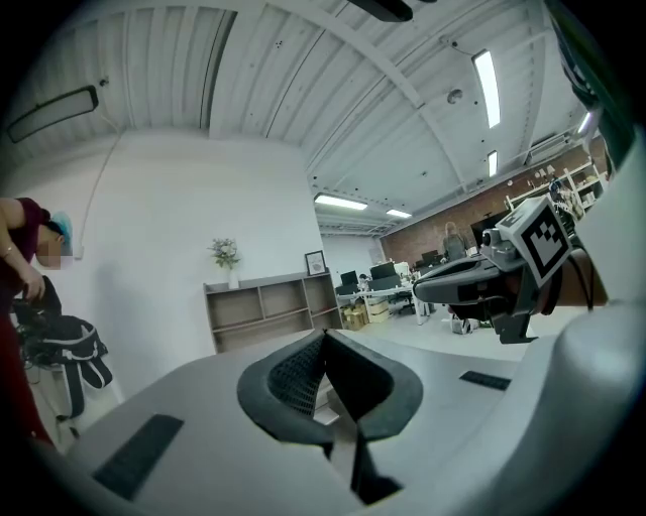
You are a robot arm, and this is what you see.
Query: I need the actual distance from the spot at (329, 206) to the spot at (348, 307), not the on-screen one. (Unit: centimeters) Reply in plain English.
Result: Straight-line distance, the spot at (329, 206) to the spot at (348, 307): 264.4 cm.
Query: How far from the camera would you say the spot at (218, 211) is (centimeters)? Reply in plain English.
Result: The spot at (218, 211) appears at a camera distance of 100.2 cm.
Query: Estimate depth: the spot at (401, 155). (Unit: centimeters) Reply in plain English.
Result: The distance between the lens and the spot at (401, 155) is 228.5 cm.
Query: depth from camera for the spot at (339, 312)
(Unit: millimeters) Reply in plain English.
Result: Looking through the camera, the spot at (339, 312) is about 1198 mm away.
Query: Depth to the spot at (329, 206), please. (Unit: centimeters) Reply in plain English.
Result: The distance from the camera to the spot at (329, 206) is 365.5 cm.
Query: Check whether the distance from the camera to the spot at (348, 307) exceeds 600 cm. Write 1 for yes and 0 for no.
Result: 0
